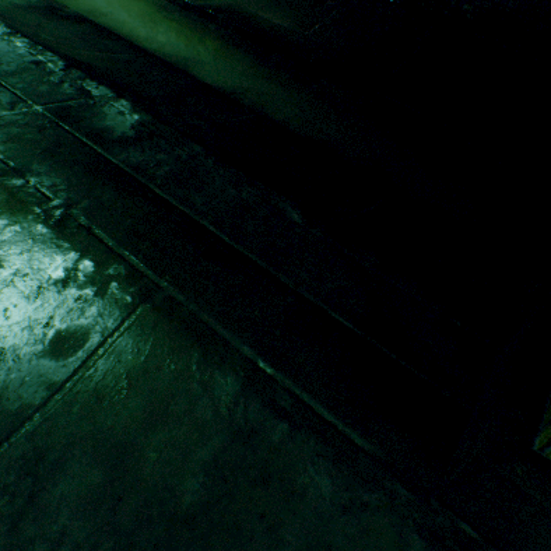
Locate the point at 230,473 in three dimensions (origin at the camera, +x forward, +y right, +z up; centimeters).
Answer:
(117, -11, -48)

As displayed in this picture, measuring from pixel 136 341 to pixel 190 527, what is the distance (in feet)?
1.64

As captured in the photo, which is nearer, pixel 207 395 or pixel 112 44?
pixel 207 395

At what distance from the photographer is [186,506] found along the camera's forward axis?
1.16 meters

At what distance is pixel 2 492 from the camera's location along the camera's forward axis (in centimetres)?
121

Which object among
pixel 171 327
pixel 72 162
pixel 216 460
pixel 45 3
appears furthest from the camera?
pixel 45 3

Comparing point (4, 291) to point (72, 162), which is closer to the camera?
point (4, 291)

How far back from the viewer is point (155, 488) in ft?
3.89

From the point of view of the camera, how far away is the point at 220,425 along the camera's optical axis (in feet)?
3.98

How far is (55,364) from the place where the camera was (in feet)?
4.46

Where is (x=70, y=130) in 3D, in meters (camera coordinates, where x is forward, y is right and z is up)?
(2.02, -0.89, 0.64)

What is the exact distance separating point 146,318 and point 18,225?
1.96 feet

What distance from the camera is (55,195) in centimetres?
168

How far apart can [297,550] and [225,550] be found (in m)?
0.17

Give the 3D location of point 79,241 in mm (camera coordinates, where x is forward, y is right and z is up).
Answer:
(1530, -635, 120)

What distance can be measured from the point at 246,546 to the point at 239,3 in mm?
6219

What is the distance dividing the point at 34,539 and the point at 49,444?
0.21 metres

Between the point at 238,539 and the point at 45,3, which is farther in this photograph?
the point at 45,3

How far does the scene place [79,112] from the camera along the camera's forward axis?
2.15 meters

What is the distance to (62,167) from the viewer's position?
1809 millimetres

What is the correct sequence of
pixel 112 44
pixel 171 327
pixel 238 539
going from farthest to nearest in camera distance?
pixel 112 44, pixel 171 327, pixel 238 539

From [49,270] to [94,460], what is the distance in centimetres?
61

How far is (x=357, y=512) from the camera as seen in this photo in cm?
108
